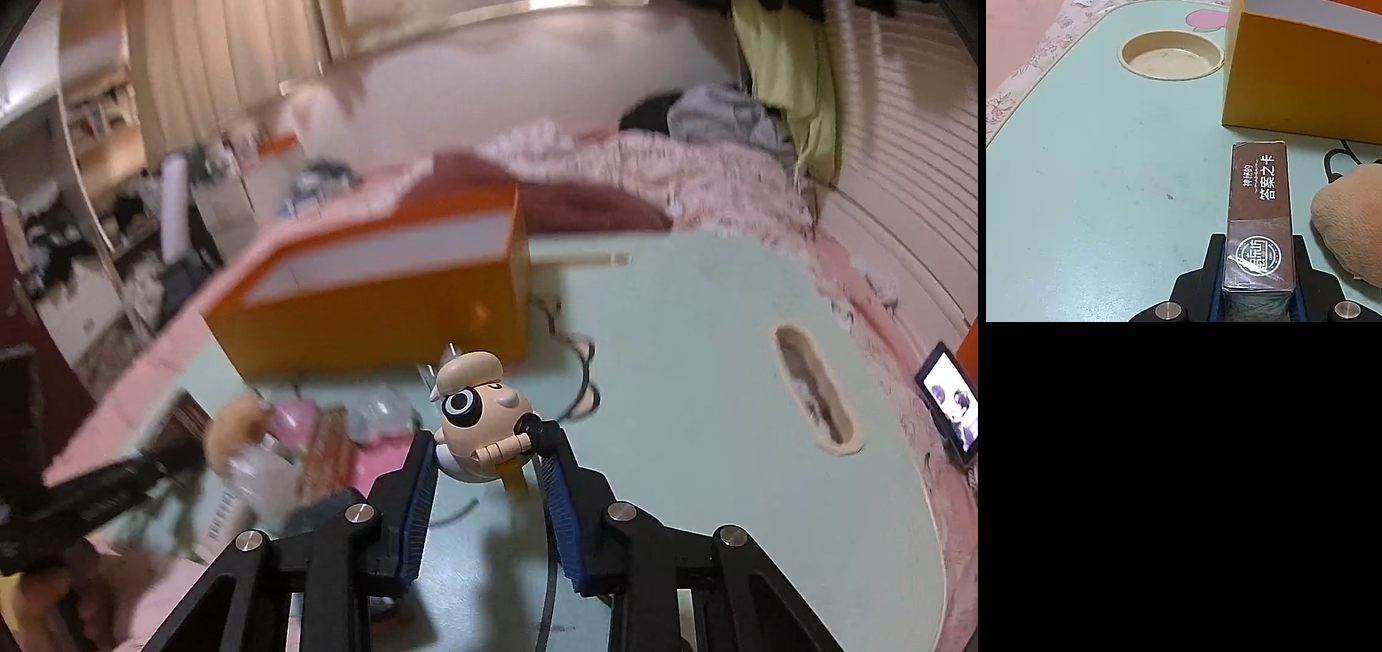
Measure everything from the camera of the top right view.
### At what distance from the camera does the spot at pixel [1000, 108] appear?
Its depth is about 26.7 centimetres.

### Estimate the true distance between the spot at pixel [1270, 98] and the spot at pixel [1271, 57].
Around 2.5 centimetres, point to point.

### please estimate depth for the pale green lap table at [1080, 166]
Maybe 16.2 centimetres.

